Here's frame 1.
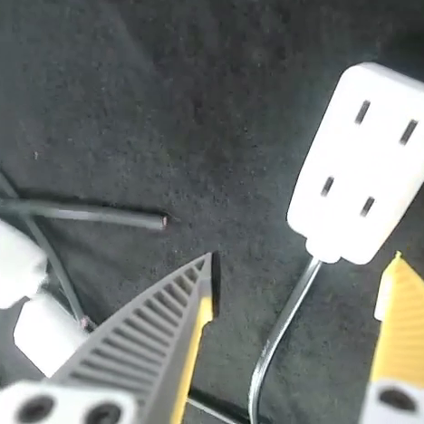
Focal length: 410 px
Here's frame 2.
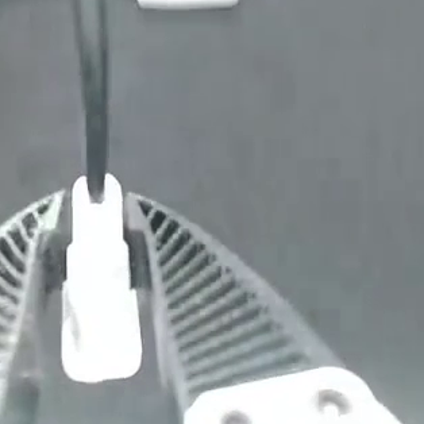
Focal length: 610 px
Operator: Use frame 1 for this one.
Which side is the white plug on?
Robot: right
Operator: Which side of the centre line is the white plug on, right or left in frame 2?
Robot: left
